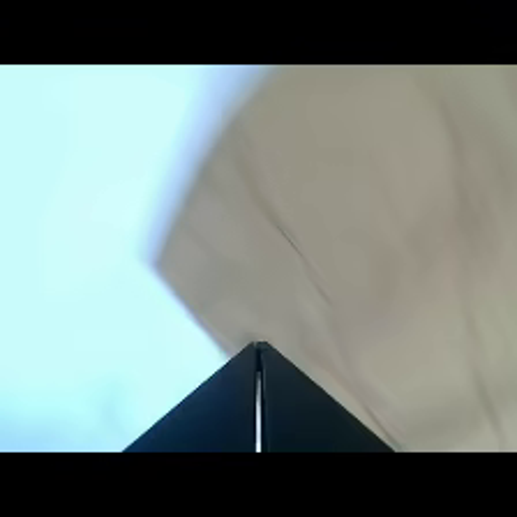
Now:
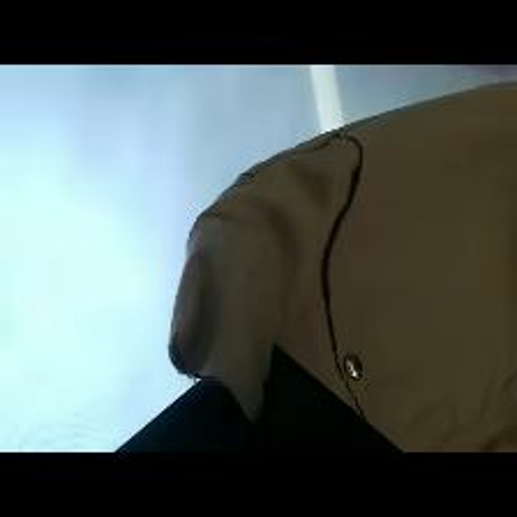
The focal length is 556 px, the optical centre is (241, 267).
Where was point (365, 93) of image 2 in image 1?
out of view
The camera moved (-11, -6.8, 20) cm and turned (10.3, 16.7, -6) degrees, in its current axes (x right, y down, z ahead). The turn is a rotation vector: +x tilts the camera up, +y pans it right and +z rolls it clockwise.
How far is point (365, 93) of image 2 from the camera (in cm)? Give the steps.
In image 1: out of view, so can't triangulate
Estimated depth ~ 26.6 cm
